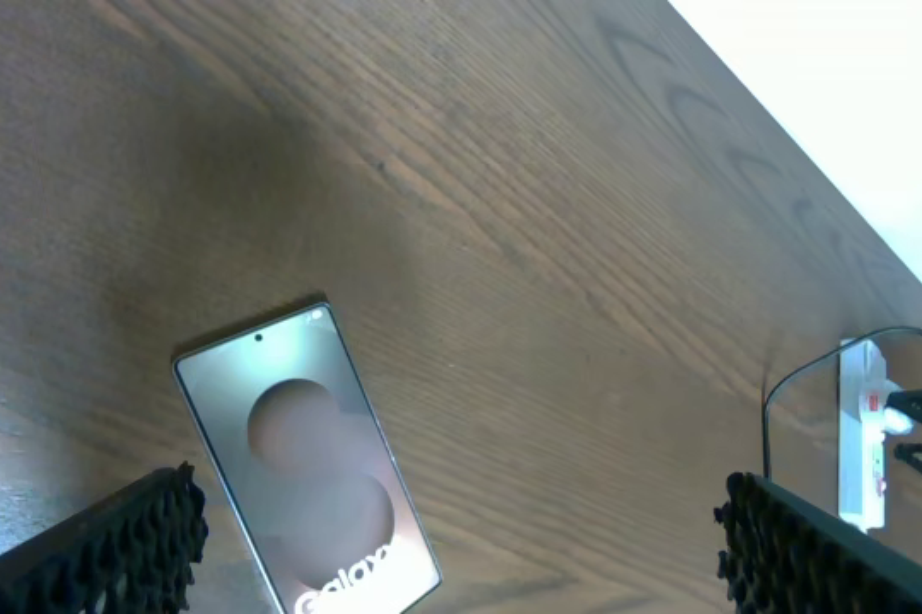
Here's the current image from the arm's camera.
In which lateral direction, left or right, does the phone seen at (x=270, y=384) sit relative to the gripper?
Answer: left
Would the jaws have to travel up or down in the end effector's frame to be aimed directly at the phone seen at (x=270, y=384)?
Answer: down
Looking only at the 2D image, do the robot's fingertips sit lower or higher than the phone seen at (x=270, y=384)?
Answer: lower
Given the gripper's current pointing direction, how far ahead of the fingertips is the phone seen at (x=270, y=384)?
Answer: 0.147 meters
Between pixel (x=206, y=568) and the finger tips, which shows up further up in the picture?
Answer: the finger tips
